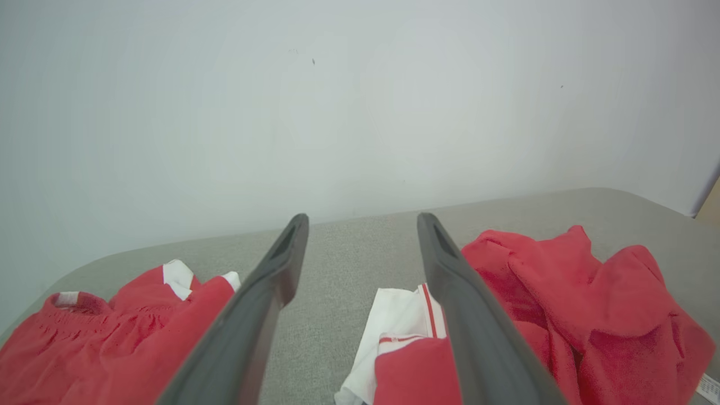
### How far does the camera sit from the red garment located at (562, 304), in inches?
About 9.3 inches.

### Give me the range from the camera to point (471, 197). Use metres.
About 0.694 metres.

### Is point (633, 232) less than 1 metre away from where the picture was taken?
Yep.

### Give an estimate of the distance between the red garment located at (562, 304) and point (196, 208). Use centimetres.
About 60.9 centimetres.

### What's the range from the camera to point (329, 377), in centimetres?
About 22.5 centimetres.

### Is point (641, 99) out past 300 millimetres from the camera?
Yep.

